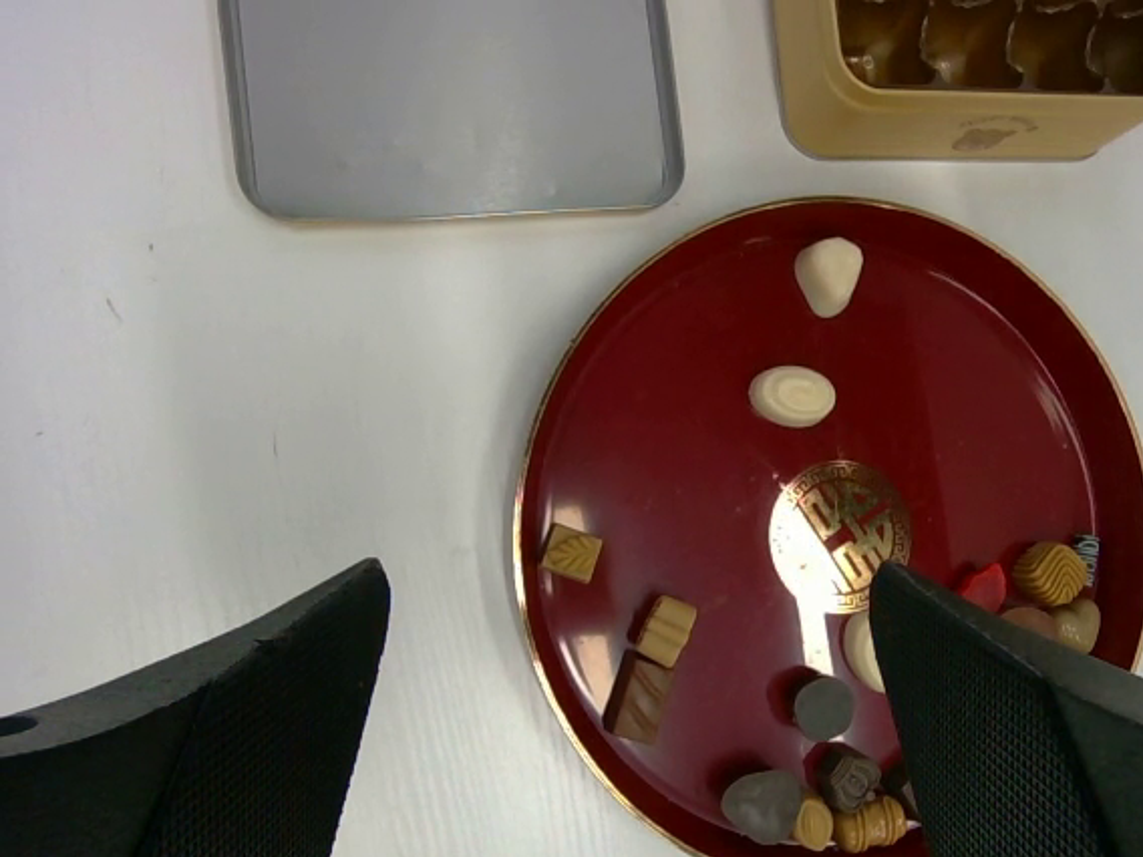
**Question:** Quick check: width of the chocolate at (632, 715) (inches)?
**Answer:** Around 0.8 in

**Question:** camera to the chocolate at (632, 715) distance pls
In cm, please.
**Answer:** Around 32.3 cm

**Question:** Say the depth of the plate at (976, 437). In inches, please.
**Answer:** Around 15.0 in

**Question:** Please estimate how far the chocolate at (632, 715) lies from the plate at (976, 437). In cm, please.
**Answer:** Around 21.1 cm

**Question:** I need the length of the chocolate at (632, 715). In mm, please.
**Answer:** Around 32 mm

